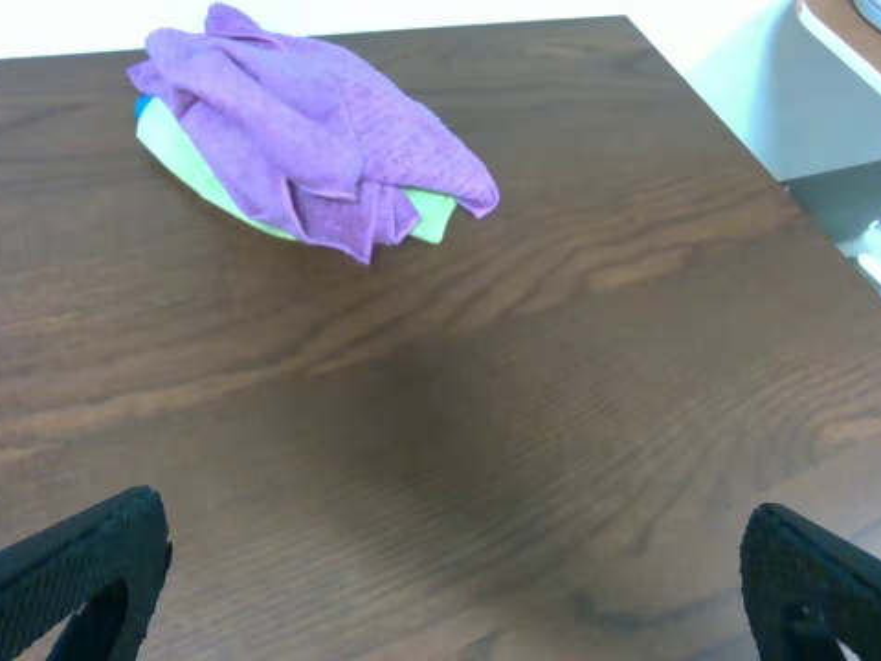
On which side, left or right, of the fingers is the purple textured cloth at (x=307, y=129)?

left

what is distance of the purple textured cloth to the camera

14.5 inches

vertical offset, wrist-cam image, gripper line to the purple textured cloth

1.2 inches up

